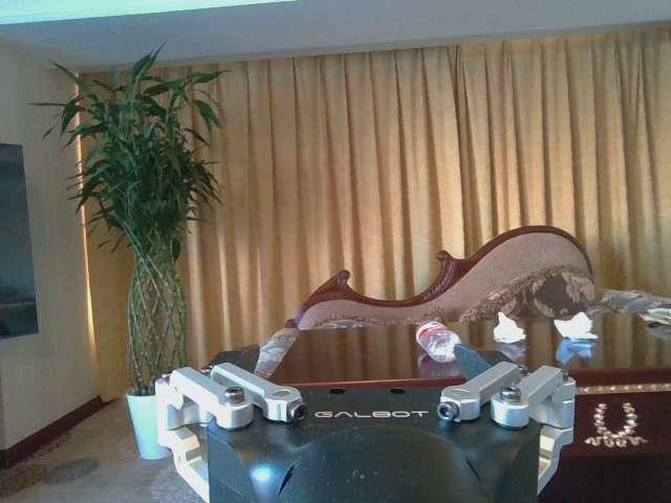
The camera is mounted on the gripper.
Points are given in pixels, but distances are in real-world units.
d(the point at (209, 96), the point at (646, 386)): 2.87 m
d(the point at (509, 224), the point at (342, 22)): 1.68 m
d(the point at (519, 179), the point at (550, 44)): 0.95 m
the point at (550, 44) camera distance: 2.82 m
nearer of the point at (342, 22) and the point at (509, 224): The point at (342, 22)
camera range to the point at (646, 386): 0.70 m
